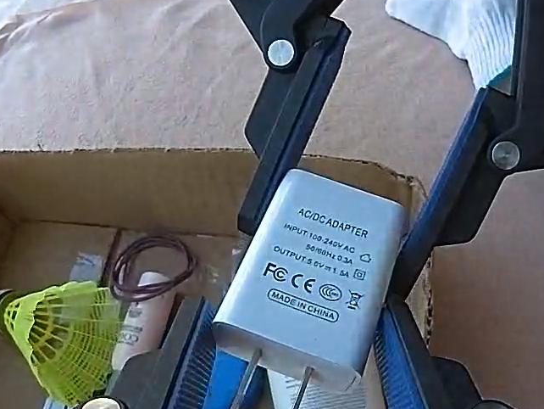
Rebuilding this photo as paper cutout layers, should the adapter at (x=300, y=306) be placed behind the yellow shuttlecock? No.
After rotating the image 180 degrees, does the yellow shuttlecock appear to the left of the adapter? No.
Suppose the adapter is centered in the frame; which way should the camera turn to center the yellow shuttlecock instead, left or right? Left.
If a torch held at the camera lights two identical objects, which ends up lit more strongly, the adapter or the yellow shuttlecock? The adapter.
